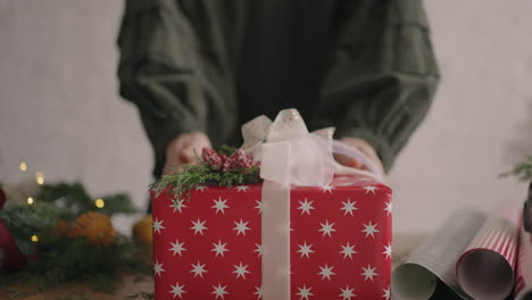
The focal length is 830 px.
End to end, the pine sprig on gift seen at column 212, row 172 spans about 13.8 cm.
End to end, the white ribbon bow seen at column 299, row 151 spans about 18.3 cm.
The picture puts the pine sprig on gift seen at column 212, row 172 at a depth of 103.7 cm.
From the white ribbon bow seen at column 299, row 151 to the pine sprig on gift seen at column 212, row 172 it is 11.2 cm.
